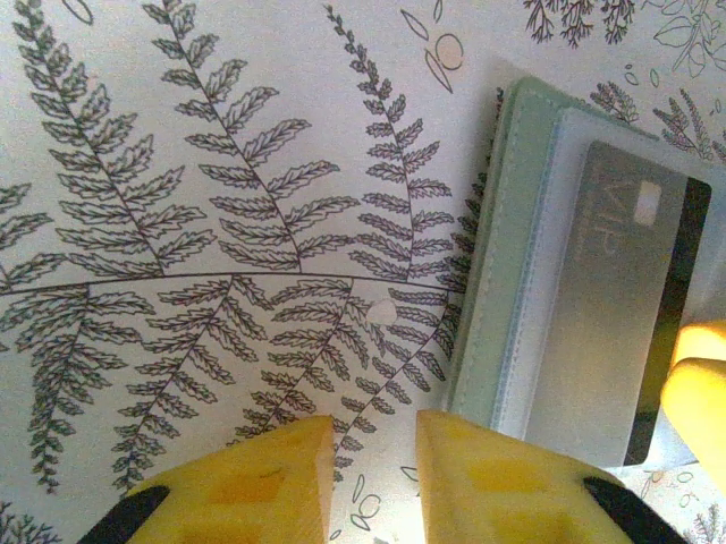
depth from camera for the spot at pixel 141,400
Tell me briefly.
=> Depth: 7.8 centimeters.
Depth to the spot at pixel 229,142, please. Tell me briefly.
=> That's 7.8 centimeters.
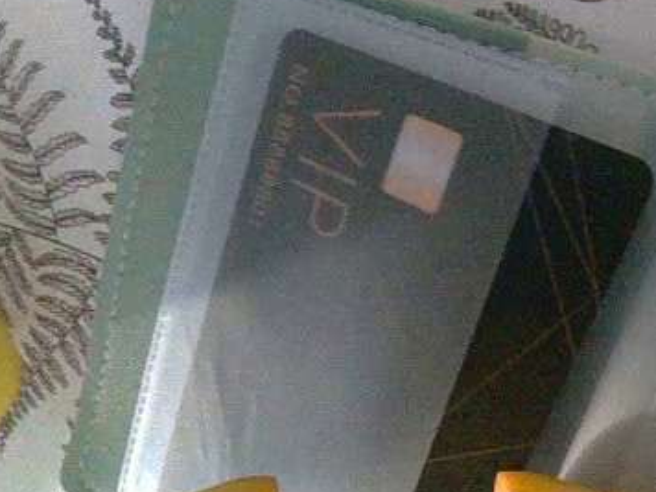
depth from camera for the spot at pixel 238,225
Tell me briefly.
=> Depth: 11.9 centimeters.
Depth to the spot at pixel 190,17, please. Tell me briefly.
=> That's 12.1 centimeters.
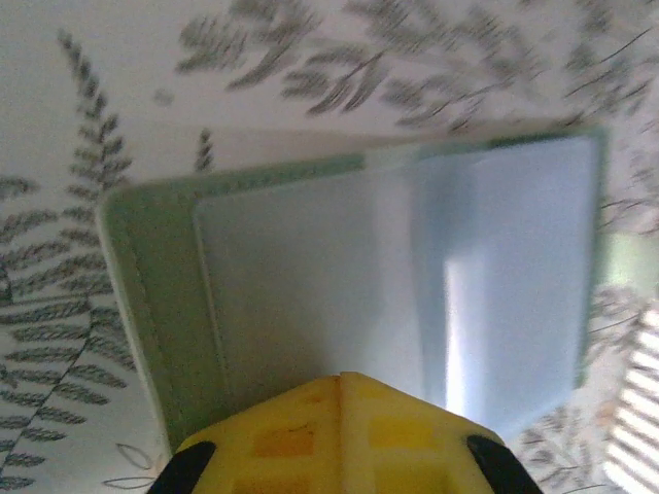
depth from camera for the spot at pixel 181,268
Tell me briefly.
=> Depth: 8.7 centimeters.
Depth to the spot at pixel 49,181, please. Tell me briefly.
=> That's 7.4 centimeters.
